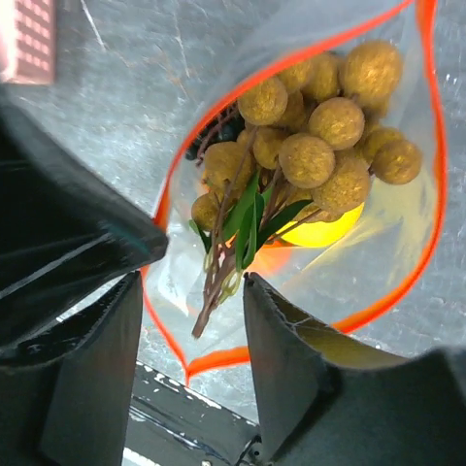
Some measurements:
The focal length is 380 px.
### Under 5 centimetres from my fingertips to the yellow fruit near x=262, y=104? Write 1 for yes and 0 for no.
0

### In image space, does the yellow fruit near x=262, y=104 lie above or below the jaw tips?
above

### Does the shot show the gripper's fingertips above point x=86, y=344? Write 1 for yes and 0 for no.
1

